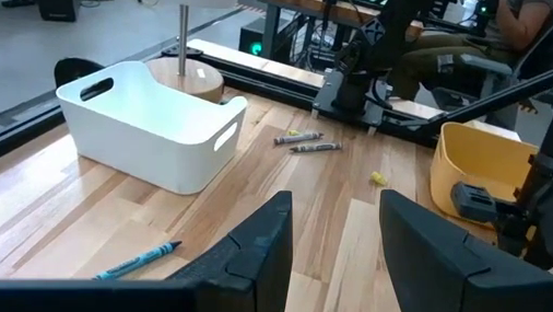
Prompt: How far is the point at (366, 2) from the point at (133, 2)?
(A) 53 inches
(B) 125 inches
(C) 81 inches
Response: (B)

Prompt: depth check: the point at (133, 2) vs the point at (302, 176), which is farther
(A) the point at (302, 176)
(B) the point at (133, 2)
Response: (B)

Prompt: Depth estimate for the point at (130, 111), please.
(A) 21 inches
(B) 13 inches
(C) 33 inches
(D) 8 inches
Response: (A)

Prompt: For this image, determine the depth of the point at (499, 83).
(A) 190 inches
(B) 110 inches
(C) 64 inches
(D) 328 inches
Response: (C)

